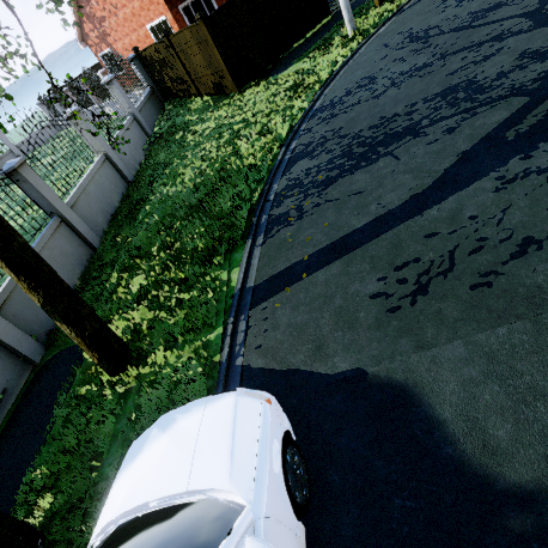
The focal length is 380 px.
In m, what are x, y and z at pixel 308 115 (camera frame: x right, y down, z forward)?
(0.92, -4.15, 10.40)

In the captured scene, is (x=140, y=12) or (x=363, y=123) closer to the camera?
(x=363, y=123)

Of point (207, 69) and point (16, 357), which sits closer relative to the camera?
point (16, 357)

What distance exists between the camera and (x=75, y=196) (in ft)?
34.2

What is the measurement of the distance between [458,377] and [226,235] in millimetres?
5150

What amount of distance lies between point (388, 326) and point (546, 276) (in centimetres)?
168

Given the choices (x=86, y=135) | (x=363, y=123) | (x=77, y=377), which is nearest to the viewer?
(x=77, y=377)

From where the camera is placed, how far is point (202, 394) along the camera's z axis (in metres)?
4.83

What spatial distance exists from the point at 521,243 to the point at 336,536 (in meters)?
3.65

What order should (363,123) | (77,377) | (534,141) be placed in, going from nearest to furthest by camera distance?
(534,141) → (77,377) → (363,123)

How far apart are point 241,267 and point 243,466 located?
13.2ft

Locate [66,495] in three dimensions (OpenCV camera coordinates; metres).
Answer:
(-2.53, 2.72, 4.63)

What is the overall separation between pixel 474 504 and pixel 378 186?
16.1 feet

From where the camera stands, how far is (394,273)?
4.87m

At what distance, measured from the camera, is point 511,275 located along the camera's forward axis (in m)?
4.04

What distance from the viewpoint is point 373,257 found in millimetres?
5259

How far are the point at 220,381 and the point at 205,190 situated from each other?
5.77 metres

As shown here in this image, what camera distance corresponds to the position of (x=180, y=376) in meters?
5.28

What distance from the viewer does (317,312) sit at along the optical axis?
5.00 m

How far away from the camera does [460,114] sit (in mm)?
6882

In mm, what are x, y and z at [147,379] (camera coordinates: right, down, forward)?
(-1827, 1559, 5567)

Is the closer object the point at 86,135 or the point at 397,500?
the point at 397,500

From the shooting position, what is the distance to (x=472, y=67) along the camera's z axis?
7.96 metres
